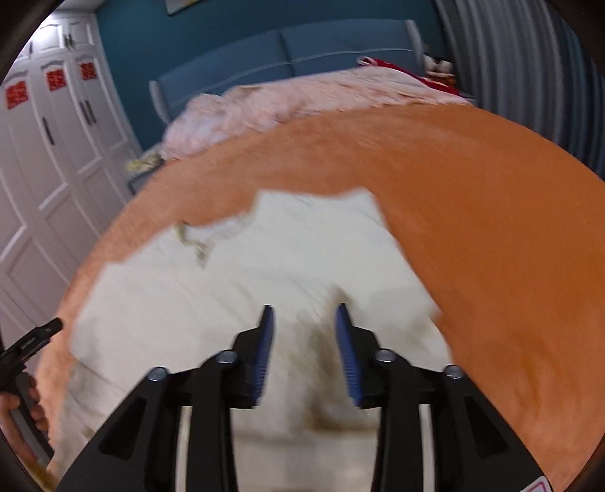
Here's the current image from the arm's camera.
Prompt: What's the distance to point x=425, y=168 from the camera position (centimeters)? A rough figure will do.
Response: Point x=425, y=168 sits about 40 cm away.

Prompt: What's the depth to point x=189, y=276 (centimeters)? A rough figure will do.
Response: I'd say 30 cm.

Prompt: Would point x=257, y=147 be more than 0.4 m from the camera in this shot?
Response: Yes.

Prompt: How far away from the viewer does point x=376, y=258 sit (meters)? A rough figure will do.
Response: 0.21 m, roughly.

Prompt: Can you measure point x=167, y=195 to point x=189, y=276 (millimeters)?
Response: They're about 517 mm apart.

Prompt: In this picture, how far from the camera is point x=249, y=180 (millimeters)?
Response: The camera is 537 mm from point x=249, y=180.

